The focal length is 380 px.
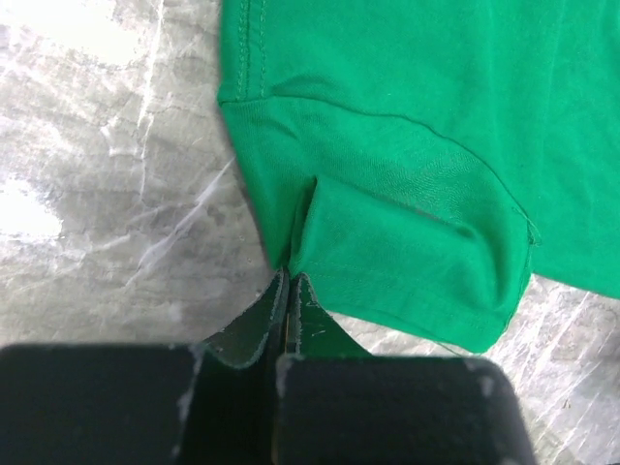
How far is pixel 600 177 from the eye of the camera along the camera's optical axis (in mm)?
254

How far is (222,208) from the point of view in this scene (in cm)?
14.3

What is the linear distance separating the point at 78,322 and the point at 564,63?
0.880 feet

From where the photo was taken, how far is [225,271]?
150 mm

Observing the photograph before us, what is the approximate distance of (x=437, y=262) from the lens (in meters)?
0.19

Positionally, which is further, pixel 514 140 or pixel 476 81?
pixel 514 140

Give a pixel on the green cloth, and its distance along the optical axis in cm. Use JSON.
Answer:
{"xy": [417, 145], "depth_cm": 17.3}

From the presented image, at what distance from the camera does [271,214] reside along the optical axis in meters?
0.15

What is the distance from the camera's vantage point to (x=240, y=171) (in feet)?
0.47

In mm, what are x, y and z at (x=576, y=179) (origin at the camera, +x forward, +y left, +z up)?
(242, -173, 36)

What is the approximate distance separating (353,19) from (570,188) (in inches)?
7.36

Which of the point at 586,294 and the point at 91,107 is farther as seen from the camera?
the point at 586,294

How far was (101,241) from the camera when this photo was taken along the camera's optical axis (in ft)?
0.42

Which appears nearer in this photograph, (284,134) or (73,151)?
(73,151)

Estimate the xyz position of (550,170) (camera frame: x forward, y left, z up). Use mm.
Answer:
(227, -146, 39)

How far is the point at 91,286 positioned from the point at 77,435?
0.12 metres

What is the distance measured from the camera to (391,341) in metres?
0.21

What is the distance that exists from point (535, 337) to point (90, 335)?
286 millimetres
